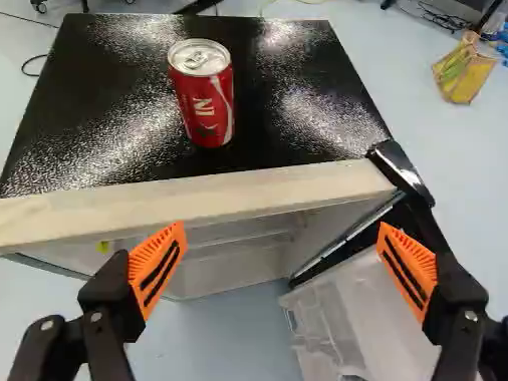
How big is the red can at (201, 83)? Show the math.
Physical size ≈ 11.4 cm
Edges: (198, 39), (206, 146)
Apparent size = √((206 − 198)² + (146 − 39)²) = 107 px
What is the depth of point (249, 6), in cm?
201.6
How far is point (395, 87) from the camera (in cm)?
177.0
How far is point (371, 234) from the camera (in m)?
0.38
